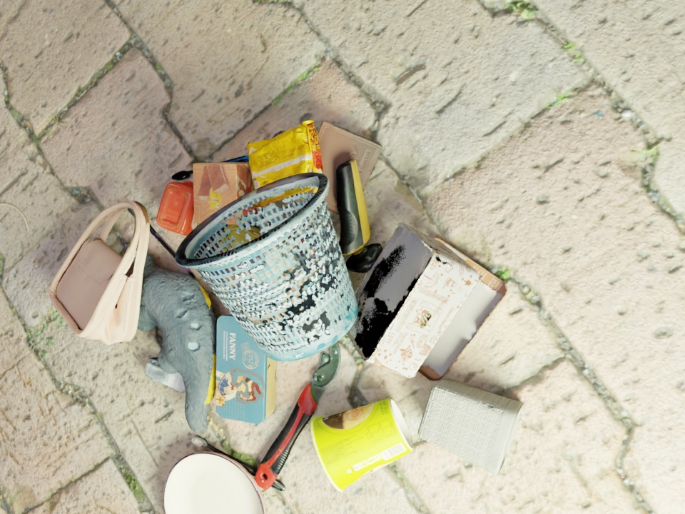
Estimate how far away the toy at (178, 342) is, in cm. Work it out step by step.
Edge pixels: (191, 275), (191, 429)
True size ≈ 25.5 cm
Size in pixels = 429 - 275 = 154 px
Focal length ≈ 650 px
Depth = focal length × true size / size in pixels = 650 × 25.5 / 154 = 107.6 cm
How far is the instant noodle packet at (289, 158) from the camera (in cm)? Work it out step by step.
Edge pixels: (248, 163), (319, 145)
True size ≈ 11.0 cm
Size in pixels = √((319 - 248)² + (163 - 145)²) = 73 px
Depth = focal length × true size / size in pixels = 650 × 11.0 / 73 = 97.9 cm
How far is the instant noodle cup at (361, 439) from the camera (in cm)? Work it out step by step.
Edge pixels: (318, 457), (405, 424)
True size ≈ 13.6 cm
Size in pixels = √((405 - 318)² + (457 - 424)²) = 93 px
Depth = focal length × true size / size in pixels = 650 × 13.6 / 93 = 95.1 cm
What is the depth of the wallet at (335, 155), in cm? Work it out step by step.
Edge pixels: (335, 125), (335, 213)
True size ≈ 13.3 cm
Size in pixels = 213 - 125 = 88 px
Depth = focal length × true size / size in pixels = 650 × 13.3 / 88 = 98.2 cm
